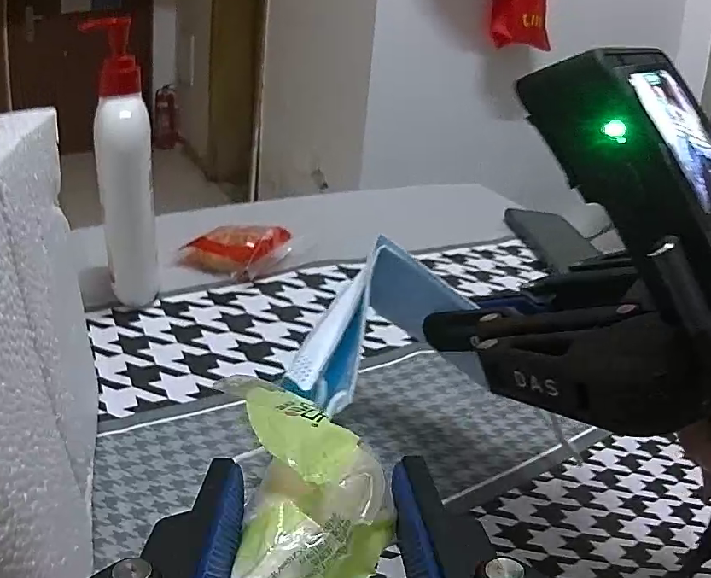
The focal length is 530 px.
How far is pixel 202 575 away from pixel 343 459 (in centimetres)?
4.1

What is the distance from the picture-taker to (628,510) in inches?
9.19

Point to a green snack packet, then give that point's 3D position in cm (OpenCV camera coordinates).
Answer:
(294, 562), at (-1.1, 5.4, 9.4)

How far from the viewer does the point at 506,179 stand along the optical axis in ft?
5.74

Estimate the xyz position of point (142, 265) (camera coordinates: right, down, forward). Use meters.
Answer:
(-0.144, -0.018, 0.337)

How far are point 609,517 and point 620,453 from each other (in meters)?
0.05

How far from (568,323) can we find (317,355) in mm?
93

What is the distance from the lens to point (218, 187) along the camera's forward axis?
2798mm

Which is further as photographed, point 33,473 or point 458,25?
point 458,25

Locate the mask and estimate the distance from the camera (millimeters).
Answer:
[353,331], 212 millimeters

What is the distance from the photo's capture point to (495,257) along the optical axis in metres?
0.49

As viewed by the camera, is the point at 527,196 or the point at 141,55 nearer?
the point at 527,196

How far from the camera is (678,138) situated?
118mm

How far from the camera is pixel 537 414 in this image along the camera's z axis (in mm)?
297

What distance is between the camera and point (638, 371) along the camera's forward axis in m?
0.12

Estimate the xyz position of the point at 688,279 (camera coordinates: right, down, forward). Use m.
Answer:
(0.081, -0.004, 0.110)

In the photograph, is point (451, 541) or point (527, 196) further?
point (527, 196)

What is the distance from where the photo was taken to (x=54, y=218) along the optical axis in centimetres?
19.2

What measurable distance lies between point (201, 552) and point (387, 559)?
148 mm
